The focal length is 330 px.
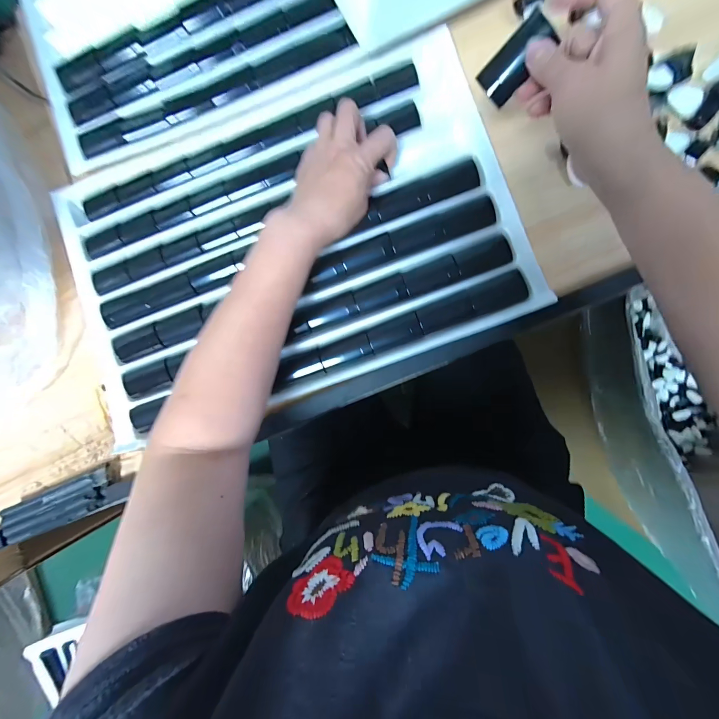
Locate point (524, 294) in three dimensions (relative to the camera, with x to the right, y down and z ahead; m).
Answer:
(0.173, -0.068, 0.342)

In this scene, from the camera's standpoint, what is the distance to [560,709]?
149 millimetres

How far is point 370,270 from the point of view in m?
0.367

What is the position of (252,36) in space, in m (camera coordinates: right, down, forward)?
(-0.127, -0.384, 0.388)

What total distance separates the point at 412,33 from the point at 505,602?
0.522 metres

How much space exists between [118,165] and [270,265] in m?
0.296

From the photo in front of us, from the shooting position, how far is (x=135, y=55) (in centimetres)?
39.3

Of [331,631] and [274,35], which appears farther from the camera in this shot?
[274,35]

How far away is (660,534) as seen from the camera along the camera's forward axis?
496mm

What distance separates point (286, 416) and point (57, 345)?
11.93 inches

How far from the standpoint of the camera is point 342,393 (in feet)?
1.179

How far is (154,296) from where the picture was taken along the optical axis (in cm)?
38.7

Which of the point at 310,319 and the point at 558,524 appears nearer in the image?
the point at 558,524

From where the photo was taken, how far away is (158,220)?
0.387 meters

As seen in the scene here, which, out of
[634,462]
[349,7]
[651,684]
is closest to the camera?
[651,684]

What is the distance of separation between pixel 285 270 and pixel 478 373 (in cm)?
33.7

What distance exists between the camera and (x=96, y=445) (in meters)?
0.400

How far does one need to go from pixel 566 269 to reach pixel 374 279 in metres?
0.207

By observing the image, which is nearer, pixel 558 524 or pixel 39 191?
pixel 558 524

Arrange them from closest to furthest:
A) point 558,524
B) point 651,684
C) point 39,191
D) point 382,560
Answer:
point 651,684, point 382,560, point 558,524, point 39,191

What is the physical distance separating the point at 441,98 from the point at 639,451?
53.3 centimetres

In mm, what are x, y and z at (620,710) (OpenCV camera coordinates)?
(115, 155, 144)

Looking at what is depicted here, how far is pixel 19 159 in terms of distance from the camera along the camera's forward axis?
15.04 inches
